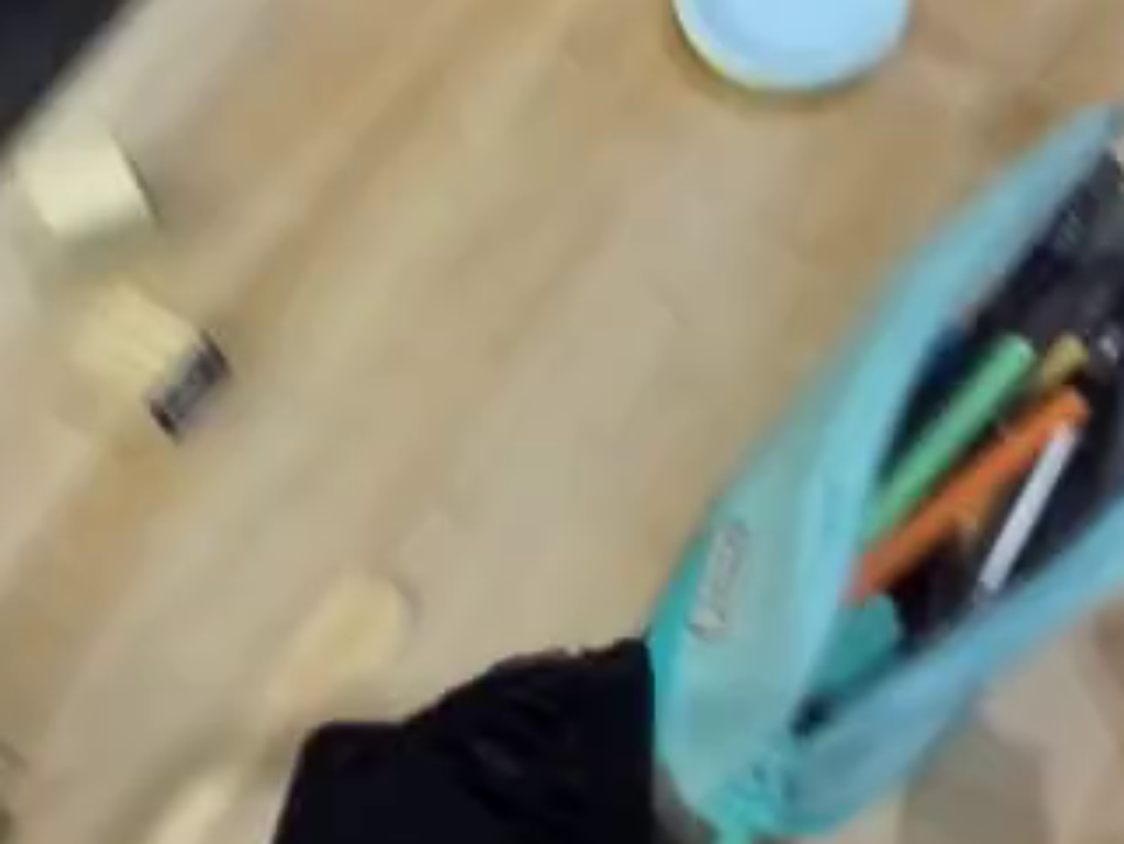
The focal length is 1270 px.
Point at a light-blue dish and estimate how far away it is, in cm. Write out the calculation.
Pixel: (789, 1)
Endpoints: (681, 14), (908, 14)
Size in the image = 908 − 681 = 227 px
Physical size ≈ 7.8 cm
Distance from the camera = focal length × physical size / size in the image = 1270 × 7.8 / 227 = 43.6 cm
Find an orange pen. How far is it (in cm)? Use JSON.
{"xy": [968, 492], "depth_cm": 36.4}
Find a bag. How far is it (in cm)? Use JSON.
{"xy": [775, 765], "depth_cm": 31.3}
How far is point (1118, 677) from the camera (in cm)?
39.6
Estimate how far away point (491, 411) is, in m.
0.405
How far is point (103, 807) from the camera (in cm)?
36.4
